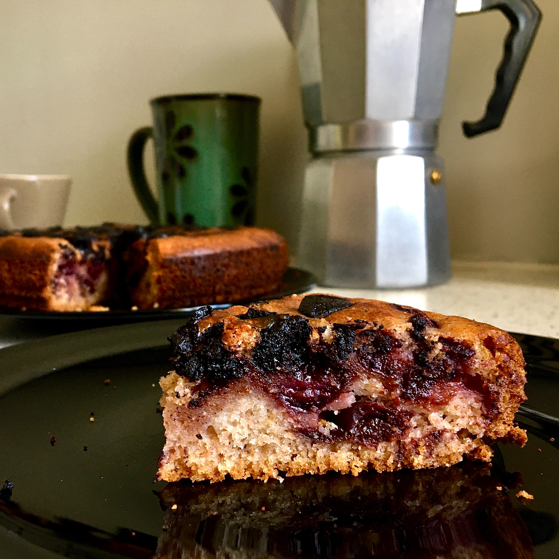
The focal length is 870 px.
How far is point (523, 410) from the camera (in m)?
0.369
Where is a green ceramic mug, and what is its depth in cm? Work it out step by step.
Pixel: (199, 160)
Edge pixels: (180, 222), (220, 94)
Size in pixels = sqrt((220 - 180)**2 + (222 - 94)**2) = 134 px
True size ~ 10.5 cm
Depth = focal length * true size / size in pixels = 870 * 10.5 / 134 = 68.2 cm
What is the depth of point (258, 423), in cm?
35.8
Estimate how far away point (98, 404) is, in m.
0.372
